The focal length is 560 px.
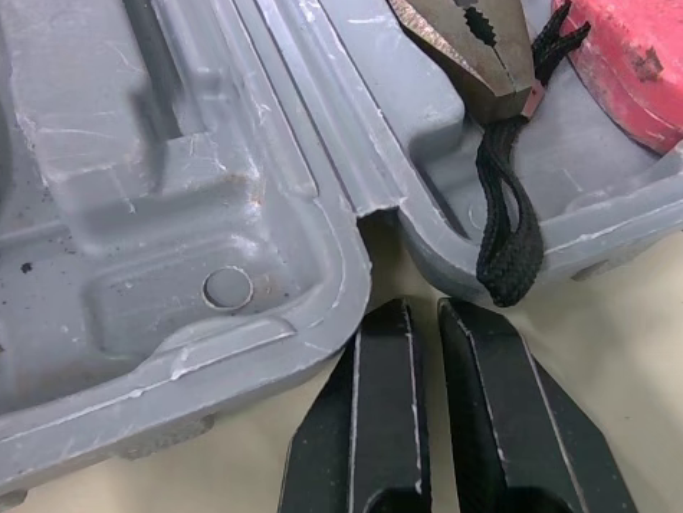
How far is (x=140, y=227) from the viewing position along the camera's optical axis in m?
0.09

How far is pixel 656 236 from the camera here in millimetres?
89

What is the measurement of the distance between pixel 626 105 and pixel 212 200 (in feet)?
0.26

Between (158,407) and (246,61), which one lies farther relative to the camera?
(246,61)

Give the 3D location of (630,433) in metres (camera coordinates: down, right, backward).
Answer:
(0.029, 0.048, -0.089)

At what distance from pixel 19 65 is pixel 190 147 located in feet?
0.10

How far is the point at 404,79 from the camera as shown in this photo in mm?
97

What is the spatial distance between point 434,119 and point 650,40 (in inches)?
1.84

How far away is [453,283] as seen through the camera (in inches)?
3.30

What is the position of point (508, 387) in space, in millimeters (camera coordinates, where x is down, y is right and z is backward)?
(17, 22, -71)

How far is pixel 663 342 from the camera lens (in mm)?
96

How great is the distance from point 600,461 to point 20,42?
0.345 ft

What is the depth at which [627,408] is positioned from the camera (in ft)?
0.30

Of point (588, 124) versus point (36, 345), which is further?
point (588, 124)

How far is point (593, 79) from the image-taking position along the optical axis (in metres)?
0.11

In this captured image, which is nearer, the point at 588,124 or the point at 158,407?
the point at 158,407

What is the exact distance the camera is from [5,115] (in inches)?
3.97

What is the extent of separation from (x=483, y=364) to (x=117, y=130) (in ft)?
0.22

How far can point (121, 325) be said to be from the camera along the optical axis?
8.8cm

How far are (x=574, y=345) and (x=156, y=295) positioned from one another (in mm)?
71

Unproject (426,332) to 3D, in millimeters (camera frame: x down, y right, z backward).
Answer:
(14, 15, -100)
